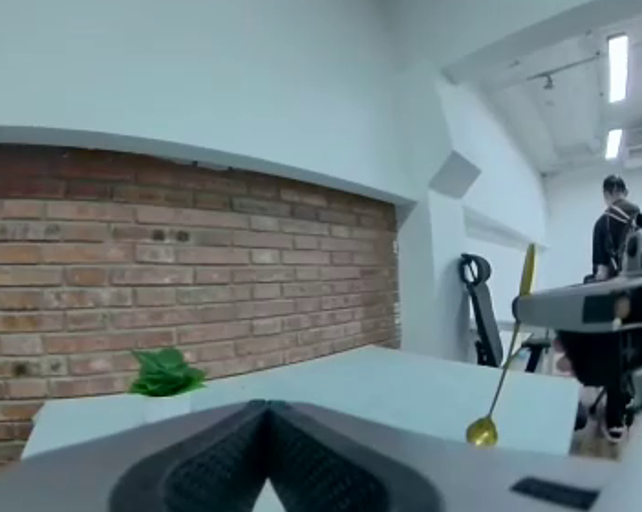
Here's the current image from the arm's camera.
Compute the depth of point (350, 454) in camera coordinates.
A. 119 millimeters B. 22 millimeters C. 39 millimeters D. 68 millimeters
D.
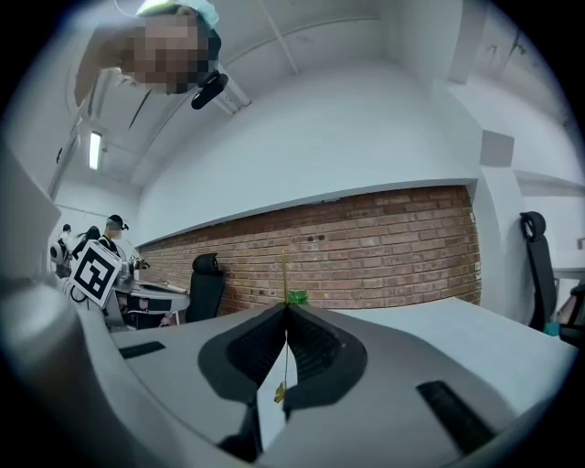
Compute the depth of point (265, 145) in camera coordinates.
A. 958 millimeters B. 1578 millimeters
A.
